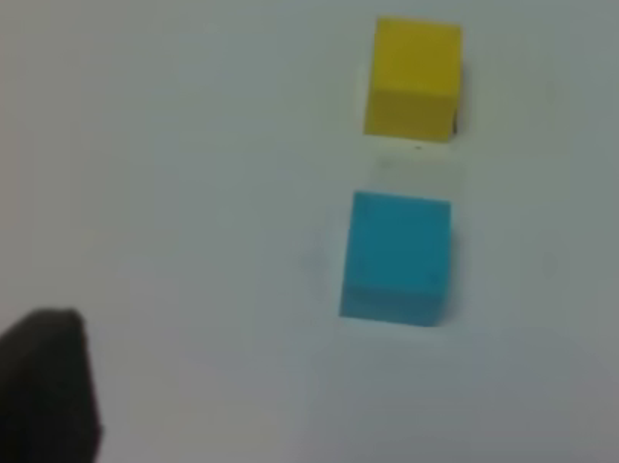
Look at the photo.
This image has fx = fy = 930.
Q: In which direction and by how much should the end effector translate sideways to align with the yellow cube @ (416,78)?
A: right 2.3 cm
Q: Is the light blue cube @ (398,259) positioned to the left or right of the gripper in this frame?
A: right
Q: What's the distance from my viewpoint to the light blue cube @ (398,259)?
A: approx. 35.9 cm
Q: what is distance of the yellow cube @ (416,78) to the camera
A: approx. 40.3 cm
